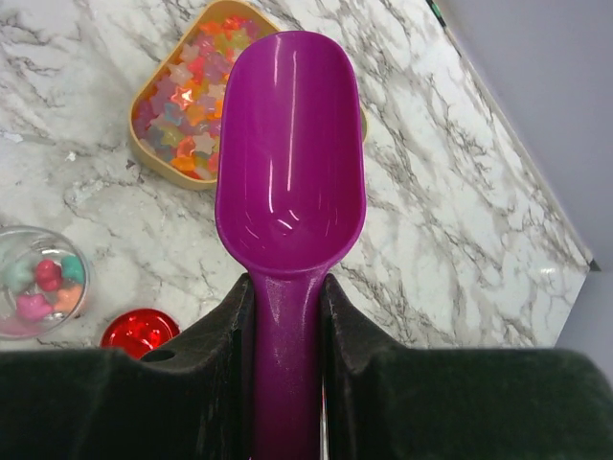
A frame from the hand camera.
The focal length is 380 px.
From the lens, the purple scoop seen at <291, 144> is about 16.7 cm away.
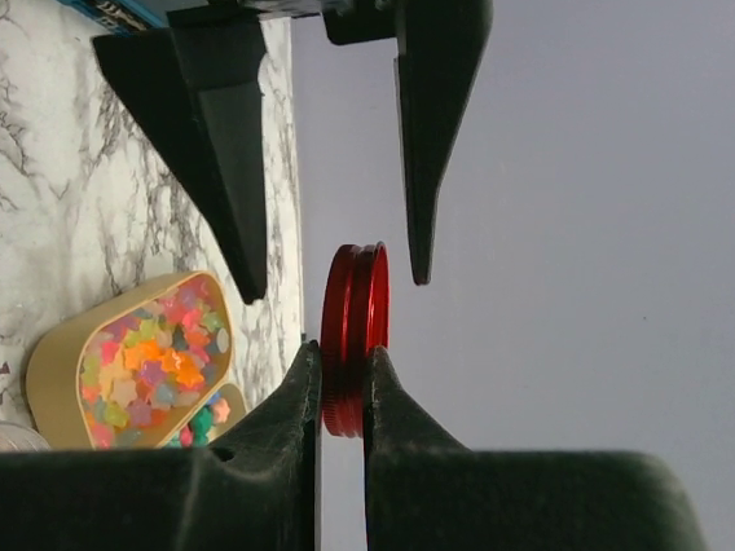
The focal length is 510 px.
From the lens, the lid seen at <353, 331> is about 13.7 cm away.
